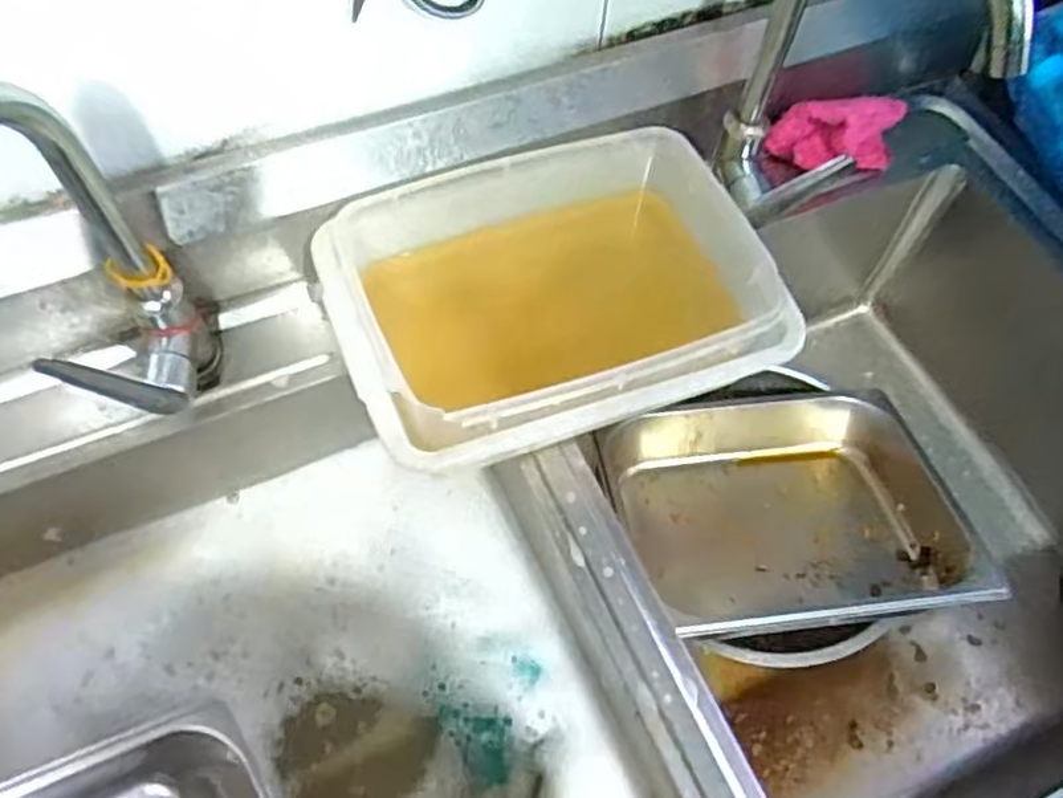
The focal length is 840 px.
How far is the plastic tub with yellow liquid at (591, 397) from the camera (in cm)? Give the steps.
Opposite edges: (342, 360), (750, 223)
Physical span ≈ 33.9 cm
Apparent span = √((750 − 342)² + (360 − 223)²) = 430 px
Distance from the camera = focal length × physical span / apparent span = 840 × 33.9 / 430 = 66.2 cm
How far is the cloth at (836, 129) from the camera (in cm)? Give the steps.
Opposite edges: (770, 126), (896, 126)
Physical span ≈ 11.9 cm
Apparent span = 896 − 770 = 126 px
Distance from the camera = focal length × physical span / apparent span = 840 × 11.9 / 126 = 79.3 cm
